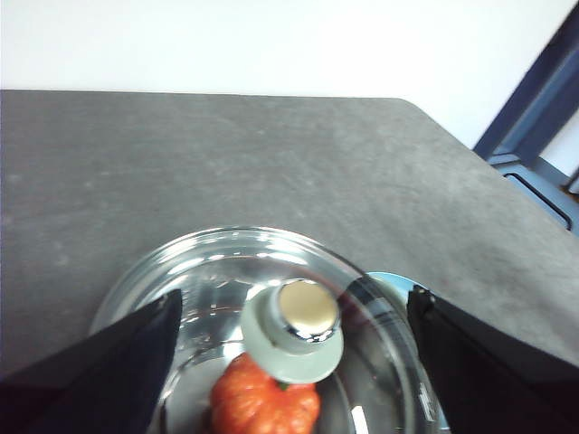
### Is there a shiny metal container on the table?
Yes, there is.

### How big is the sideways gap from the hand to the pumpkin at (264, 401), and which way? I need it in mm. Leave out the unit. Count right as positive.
-21

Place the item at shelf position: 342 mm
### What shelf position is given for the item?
342 mm

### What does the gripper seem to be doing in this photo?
Handling items in a metal bowl

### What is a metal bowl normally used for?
It is normally used for holding or mixing food.

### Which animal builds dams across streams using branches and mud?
A beaver

